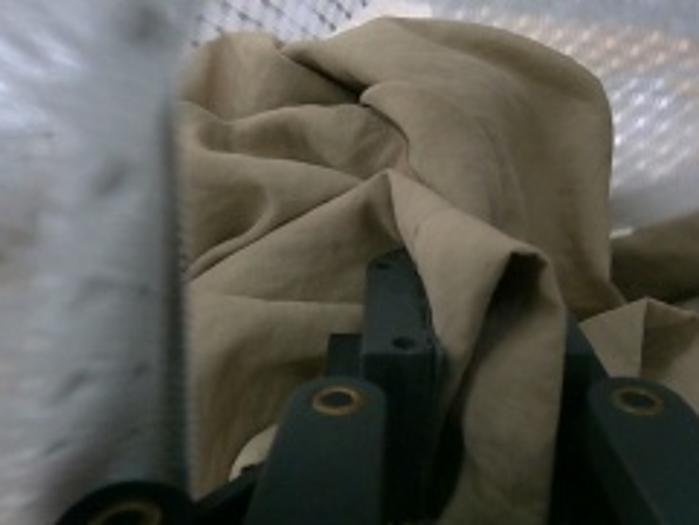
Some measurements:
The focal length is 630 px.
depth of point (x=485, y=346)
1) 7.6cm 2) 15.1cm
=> 1) 7.6cm
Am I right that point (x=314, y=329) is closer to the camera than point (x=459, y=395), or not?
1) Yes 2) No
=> 2) No
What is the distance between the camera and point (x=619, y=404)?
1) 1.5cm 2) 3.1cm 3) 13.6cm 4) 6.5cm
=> 4) 6.5cm
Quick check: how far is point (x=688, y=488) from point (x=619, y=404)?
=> 1.3cm
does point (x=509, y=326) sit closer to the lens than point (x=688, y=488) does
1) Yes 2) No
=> 2) No
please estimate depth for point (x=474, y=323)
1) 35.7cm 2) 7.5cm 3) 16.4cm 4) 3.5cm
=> 2) 7.5cm
